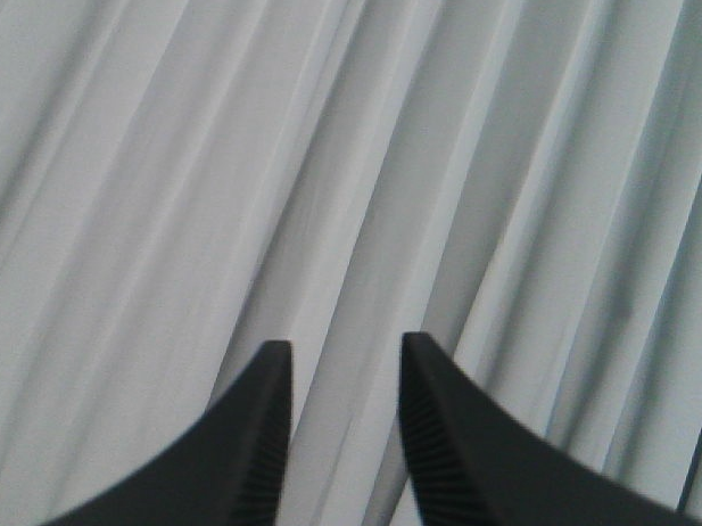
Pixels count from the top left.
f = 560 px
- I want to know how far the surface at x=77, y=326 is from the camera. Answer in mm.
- Around 612 mm
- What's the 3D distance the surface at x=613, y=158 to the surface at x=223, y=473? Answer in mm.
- Around 761 mm
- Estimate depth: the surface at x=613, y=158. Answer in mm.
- Around 723 mm
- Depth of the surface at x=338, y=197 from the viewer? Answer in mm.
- Around 648 mm
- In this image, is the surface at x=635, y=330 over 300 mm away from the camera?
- Yes
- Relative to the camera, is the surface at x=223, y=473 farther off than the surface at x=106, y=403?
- No
